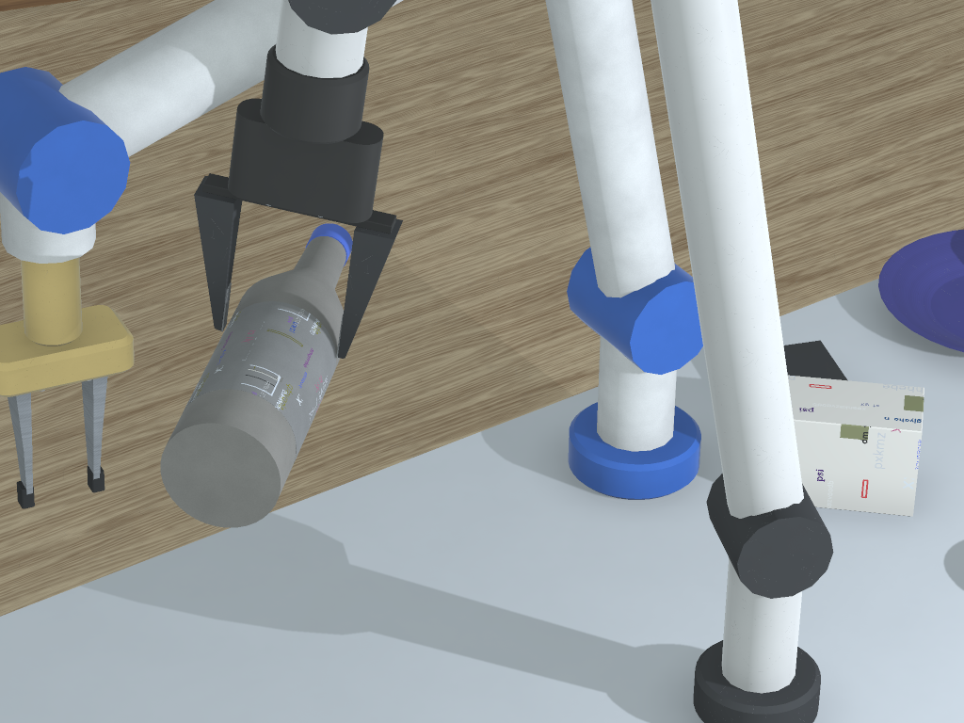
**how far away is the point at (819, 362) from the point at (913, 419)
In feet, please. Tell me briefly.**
approx 0.6 ft

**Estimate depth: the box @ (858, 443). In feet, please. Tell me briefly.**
7.9 ft or so.

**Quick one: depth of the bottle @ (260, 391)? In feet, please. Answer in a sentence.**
The depth is 6.1 ft.

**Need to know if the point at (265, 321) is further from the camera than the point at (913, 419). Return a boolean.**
false

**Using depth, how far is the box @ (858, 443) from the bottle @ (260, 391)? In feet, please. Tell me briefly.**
approx 2.3 ft

